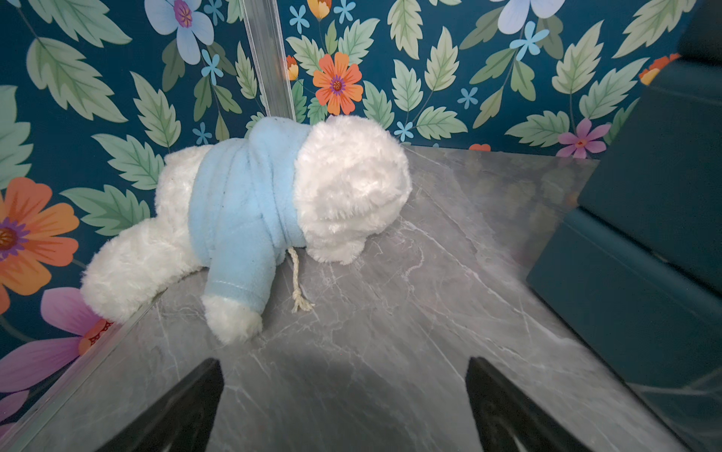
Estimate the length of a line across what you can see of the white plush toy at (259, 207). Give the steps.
Actual span ≈ 26.5 cm
Endpoints: (111, 320), (373, 122)
Apparent span = √((373 − 111)² + (320 − 122)²) = 328 px
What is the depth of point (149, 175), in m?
0.27
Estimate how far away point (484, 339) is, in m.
0.18
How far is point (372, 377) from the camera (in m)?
0.17
